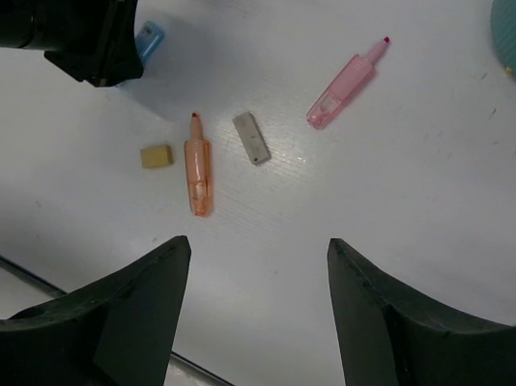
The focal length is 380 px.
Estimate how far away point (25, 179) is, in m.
0.473
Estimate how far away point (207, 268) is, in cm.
42.4
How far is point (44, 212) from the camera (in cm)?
46.8
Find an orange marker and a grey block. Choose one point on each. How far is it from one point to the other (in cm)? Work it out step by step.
Orange marker: at (199, 167), depth ≈ 41.2 cm
Grey block: at (251, 137), depth ≈ 40.3 cm
Gap in the image plane ≈ 6.5 cm
Depth gap = 41.2 − 40.3 = 0.9 cm
Total distance = √(gap in the image plane² + depth gap²) = √(6.5² + 0.9²) = 6.6 cm
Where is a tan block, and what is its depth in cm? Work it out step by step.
Position in the image: (157, 155)
Edge pixels: (141, 158), (172, 154)
Apparent span = √((172 − 141)² + (158 − 154)²) = 31 px
True span ≈ 3.6 cm
Depth = focal length × true span ÷ apparent span = 380 × 3.6 ÷ 31 = 44.1 cm
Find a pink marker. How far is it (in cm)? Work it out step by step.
Position in the image: (345, 85)
Edge pixels: (310, 125), (388, 37)
Apparent span = √((388 − 310)² + (125 − 37)²) = 118 px
True span ≈ 11.7 cm
Depth = focal length × true span ÷ apparent span = 380 × 11.7 ÷ 118 = 37.7 cm
